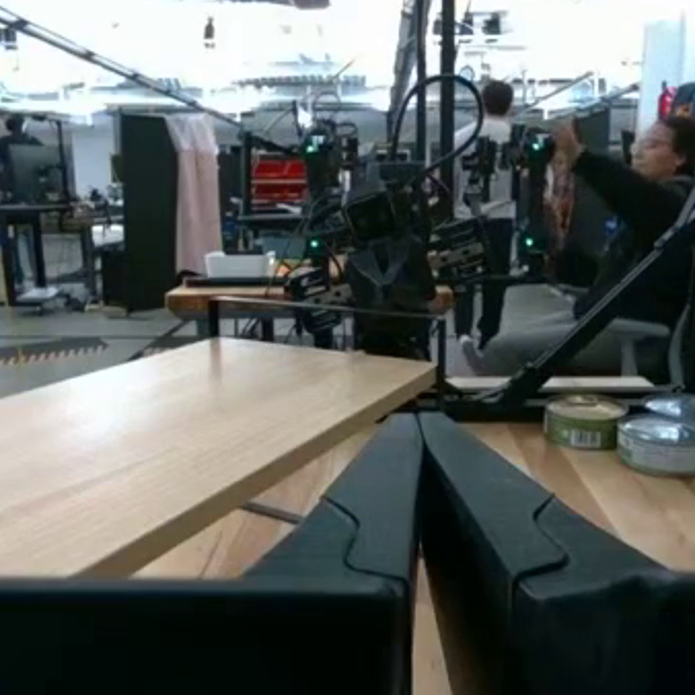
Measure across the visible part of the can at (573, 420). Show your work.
True span ≈ 7.2 cm
Edge pixels: (545, 417), (616, 426)
Apparent span = sqrt((616 - 545)^2 + (426 - 417)^2) = 72 px
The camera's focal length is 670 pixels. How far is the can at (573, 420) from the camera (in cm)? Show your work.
Distance from the camera = focal length * true span / apparent span = 670 * 7.2 / 72 = 67.0 cm
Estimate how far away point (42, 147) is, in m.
5.055
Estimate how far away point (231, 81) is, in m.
4.714
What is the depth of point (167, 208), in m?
5.261
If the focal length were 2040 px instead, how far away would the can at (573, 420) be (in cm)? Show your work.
Distance from the camera = focal length * true span / apparent span = 2040 * 7.2 / 72 = 204.0 cm
